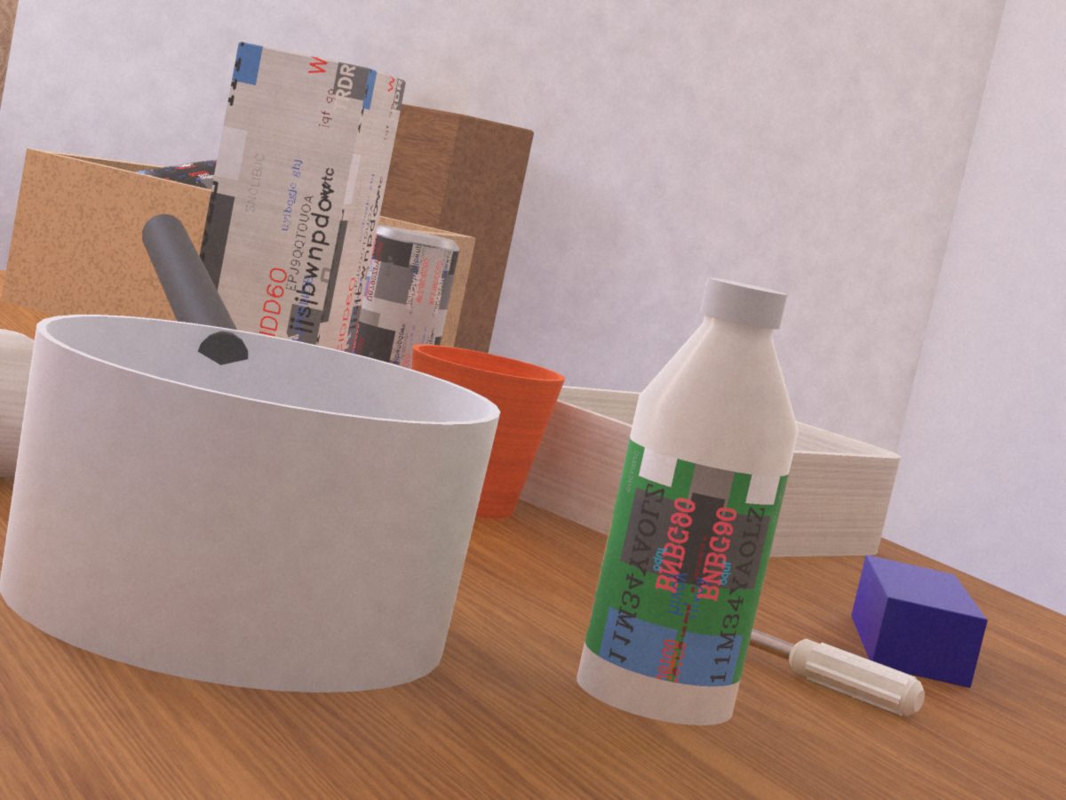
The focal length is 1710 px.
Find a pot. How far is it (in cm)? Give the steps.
Position in the image: (239, 496)
Edges: (25, 410), (474, 517)
Size in the image = sqrt((474 - 25)^2 + (517 - 410)^2) = 462 px
Real size: about 16.1 cm
Depth = focal length * real size / size in the image = 1710 * 16.1 / 462 = 59.6 cm
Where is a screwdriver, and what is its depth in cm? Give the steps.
Position in the image: (847, 673)
Edges: (829, 688), (843, 651)
Size in the image = sqrt((843 - 829)^2 + (688 - 651)^2) = 40 px
Real size: about 1.7 cm
Depth = focal length * real size / size in the image = 1710 * 1.7 / 40 = 72.7 cm
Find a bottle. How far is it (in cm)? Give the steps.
Position in the image: (695, 518)
Edges: (649, 718), (748, 284)
Size in the image = sqrt((748 - 649)^2 + (718 - 284)^2) = 445 px
Real size: about 16.1 cm
Depth = focal length * real size / size in the image = 1710 * 16.1 / 445 = 61.9 cm
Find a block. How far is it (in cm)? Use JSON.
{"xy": [918, 621], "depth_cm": 76.4}
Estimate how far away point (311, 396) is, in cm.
71.2
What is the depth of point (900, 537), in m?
4.166
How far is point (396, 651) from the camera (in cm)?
59.2
